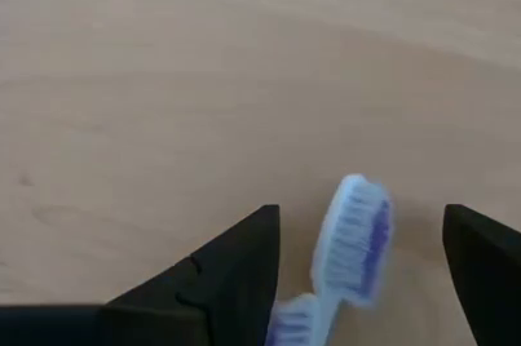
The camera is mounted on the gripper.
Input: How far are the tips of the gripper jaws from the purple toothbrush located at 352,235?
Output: about 0.7 cm
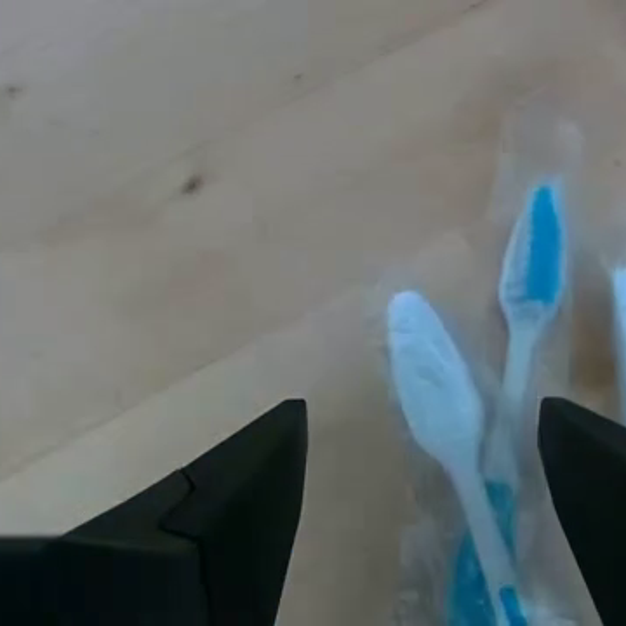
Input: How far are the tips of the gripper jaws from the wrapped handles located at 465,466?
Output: about 1.5 cm
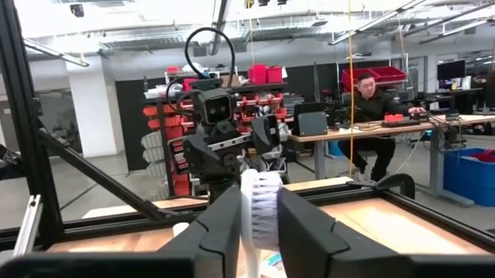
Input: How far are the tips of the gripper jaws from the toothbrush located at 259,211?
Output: about 1.4 cm
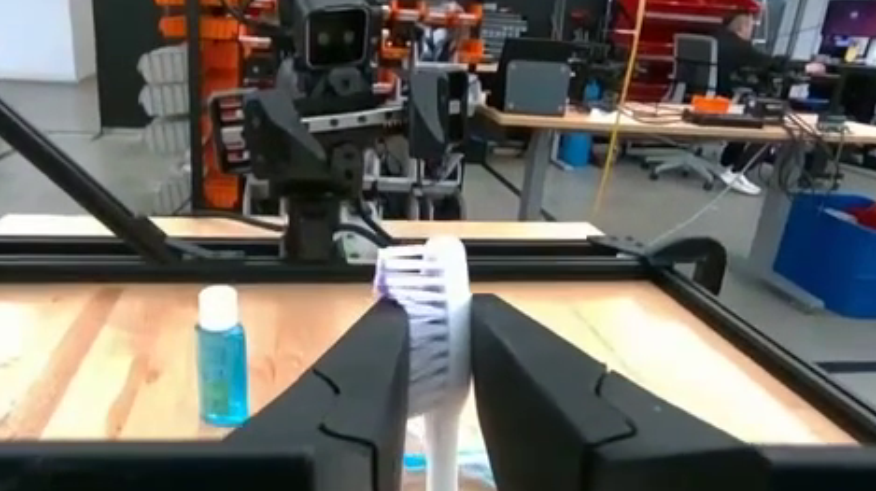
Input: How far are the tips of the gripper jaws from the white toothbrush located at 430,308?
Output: about 1.3 cm
